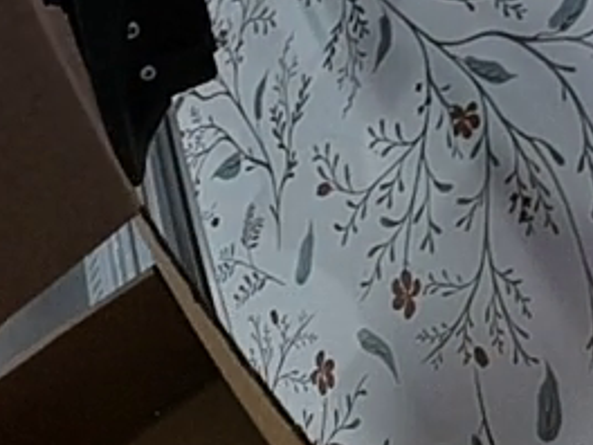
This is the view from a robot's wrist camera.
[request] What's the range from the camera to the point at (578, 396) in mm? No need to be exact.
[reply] 234 millimetres.
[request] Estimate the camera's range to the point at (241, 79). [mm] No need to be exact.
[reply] 449 millimetres.
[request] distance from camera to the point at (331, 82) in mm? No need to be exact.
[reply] 374 millimetres.
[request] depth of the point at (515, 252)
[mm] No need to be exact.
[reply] 264 millimetres.
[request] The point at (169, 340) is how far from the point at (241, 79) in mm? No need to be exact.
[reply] 222 millimetres.
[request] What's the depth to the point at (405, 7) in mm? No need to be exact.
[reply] 335 millimetres.
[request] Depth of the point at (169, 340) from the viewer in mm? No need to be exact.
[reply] 266 millimetres.
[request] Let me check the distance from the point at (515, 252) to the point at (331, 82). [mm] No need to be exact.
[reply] 148 millimetres.
